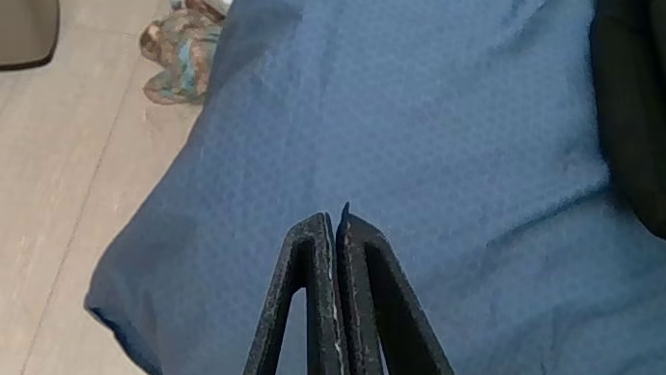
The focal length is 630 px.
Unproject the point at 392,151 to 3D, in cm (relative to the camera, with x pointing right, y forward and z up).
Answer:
(3.0, 34.2, 1.8)

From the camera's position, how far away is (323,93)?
352mm

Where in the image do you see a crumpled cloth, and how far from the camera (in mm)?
[180, 46], 1221 mm

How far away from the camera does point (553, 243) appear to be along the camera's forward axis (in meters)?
0.360

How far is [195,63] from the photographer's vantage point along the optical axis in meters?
1.210

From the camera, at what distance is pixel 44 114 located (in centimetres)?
119.5

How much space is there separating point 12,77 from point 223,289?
109.6 cm

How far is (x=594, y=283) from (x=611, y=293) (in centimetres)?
1.1

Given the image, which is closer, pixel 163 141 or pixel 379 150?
pixel 379 150

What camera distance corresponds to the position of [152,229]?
1.272ft

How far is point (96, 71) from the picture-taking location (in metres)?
1.273

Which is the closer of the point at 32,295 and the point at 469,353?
the point at 469,353

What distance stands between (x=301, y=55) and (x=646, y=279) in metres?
0.228

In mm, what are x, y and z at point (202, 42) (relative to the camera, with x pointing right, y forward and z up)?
(-250, 1216, 273)

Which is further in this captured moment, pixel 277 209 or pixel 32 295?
pixel 32 295

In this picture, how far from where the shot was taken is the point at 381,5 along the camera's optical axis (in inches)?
15.10

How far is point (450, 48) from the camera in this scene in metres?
0.375

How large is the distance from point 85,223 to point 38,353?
0.793ft
